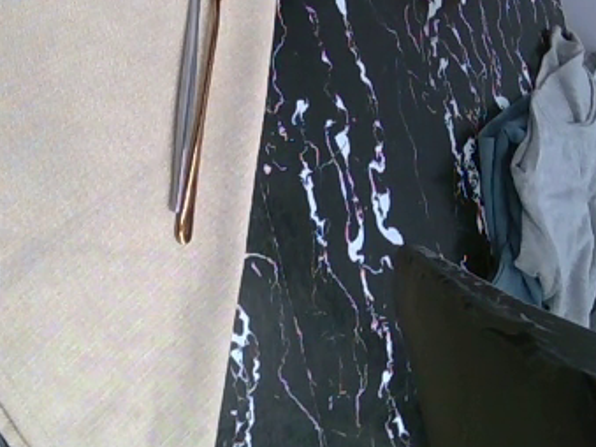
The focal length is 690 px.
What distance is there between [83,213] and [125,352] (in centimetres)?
7.8

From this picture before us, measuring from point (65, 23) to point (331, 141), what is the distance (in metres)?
0.216

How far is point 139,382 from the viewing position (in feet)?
1.207

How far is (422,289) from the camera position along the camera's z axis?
137mm

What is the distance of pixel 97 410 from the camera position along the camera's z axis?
349 millimetres

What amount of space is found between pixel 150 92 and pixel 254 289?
14.0cm

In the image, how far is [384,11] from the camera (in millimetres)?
547

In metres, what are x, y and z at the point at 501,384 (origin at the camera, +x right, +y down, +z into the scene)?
(0.029, 0.023, 0.105)

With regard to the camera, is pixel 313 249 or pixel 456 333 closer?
pixel 456 333

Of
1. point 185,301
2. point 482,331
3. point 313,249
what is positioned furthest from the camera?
point 313,249

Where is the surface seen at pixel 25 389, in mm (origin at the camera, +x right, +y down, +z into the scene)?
(-130, 80, 320)

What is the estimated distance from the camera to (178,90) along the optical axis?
392 mm

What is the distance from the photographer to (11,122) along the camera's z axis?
317mm

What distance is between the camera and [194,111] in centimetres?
39.7

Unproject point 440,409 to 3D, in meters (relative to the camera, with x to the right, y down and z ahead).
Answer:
(0.025, 0.033, 0.129)

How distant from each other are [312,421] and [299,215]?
13.6cm

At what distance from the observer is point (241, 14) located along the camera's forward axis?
0.429 m

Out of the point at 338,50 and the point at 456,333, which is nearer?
the point at 456,333

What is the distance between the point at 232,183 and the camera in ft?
1.369

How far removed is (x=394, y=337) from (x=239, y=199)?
0.188 metres

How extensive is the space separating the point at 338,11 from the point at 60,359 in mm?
318

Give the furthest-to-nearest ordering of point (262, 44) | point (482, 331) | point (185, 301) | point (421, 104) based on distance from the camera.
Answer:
point (421, 104) > point (262, 44) > point (185, 301) > point (482, 331)

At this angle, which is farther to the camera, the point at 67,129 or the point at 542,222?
the point at 542,222
